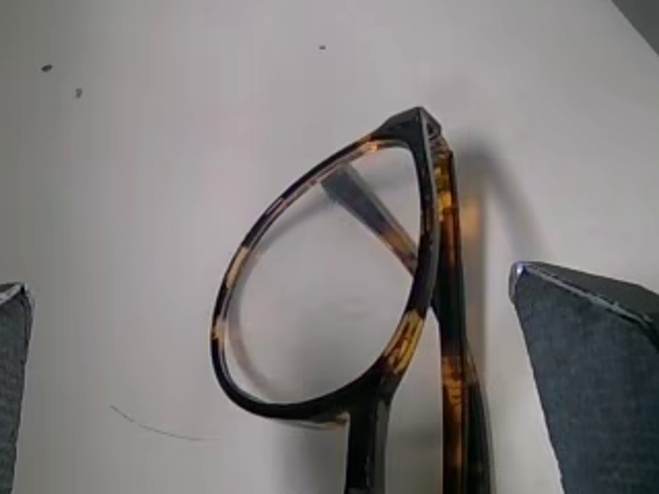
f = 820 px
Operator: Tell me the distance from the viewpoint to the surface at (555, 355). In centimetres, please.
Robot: 9.7 cm.
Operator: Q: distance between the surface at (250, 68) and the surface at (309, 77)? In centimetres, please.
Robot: 1.4 cm.
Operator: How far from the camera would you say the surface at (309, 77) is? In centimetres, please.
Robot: 17.9 cm.
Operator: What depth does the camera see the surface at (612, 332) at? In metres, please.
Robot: 0.085 m.
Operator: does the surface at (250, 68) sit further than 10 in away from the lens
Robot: No.
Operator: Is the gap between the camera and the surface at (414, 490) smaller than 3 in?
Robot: No.
